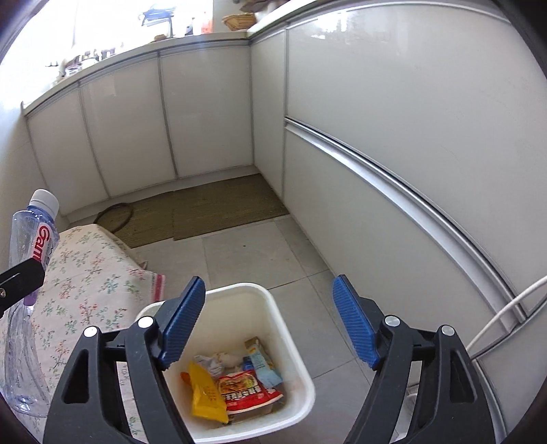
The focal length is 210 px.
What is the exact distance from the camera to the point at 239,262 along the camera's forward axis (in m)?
0.69

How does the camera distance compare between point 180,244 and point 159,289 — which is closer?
point 159,289

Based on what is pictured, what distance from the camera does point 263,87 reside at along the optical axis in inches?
26.91

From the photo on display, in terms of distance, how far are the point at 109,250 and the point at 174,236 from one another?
0.42 metres

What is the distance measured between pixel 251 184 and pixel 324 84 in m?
0.73

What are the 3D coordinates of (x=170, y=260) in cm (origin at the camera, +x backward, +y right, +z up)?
(-69.4, -35.5, -12.2)

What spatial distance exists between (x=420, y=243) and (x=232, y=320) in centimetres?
34.0

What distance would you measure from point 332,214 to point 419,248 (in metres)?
0.25

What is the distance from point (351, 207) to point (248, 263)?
400 mm

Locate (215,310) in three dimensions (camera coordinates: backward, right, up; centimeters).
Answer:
(-32.1, -8.8, -13.8)

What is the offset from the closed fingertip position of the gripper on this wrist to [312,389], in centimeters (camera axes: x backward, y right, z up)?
(-6.5, 5.1, -16.1)

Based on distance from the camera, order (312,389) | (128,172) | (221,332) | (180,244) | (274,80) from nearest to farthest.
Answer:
(312,389) → (221,332) → (274,80) → (180,244) → (128,172)

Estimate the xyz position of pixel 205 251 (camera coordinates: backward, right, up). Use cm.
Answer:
(-73.0, -22.9, -8.9)

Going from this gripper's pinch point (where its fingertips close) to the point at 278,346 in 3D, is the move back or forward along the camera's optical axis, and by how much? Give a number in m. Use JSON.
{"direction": "forward", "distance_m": 0.172}

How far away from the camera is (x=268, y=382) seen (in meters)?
0.32

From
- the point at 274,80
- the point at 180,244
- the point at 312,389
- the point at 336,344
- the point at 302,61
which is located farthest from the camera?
the point at 180,244

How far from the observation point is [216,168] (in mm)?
1019

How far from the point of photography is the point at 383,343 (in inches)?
2.45

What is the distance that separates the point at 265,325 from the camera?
13.76 inches

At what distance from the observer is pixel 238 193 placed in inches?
39.44

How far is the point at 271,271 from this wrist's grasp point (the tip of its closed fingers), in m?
0.55

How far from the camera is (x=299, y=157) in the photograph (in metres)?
0.58

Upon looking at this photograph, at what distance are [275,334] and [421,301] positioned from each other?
24.5cm

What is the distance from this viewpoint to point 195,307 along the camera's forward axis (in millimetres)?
90

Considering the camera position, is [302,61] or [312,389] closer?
[312,389]

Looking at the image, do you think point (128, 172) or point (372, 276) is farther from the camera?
point (128, 172)

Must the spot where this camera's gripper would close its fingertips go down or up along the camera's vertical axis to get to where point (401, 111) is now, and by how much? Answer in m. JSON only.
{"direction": "up", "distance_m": 0.203}
